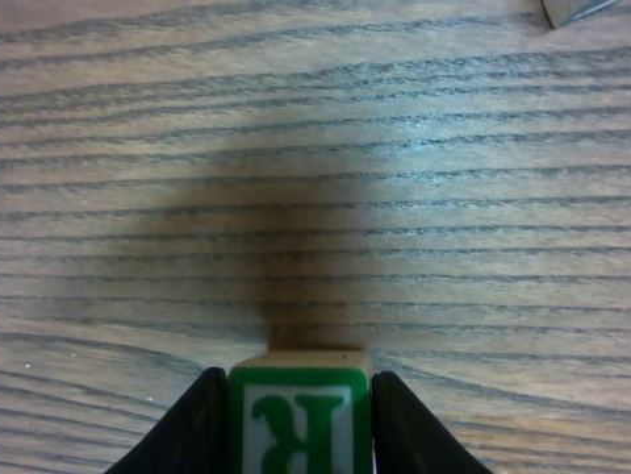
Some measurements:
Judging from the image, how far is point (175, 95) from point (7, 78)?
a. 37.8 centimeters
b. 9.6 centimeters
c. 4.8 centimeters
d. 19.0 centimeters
c
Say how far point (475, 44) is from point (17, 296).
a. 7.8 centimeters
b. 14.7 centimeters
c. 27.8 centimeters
b
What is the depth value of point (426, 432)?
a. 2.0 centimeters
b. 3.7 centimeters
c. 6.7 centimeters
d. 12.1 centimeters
c
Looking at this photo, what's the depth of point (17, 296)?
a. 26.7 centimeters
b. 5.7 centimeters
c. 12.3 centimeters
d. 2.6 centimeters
c
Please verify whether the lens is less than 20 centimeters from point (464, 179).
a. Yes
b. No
a
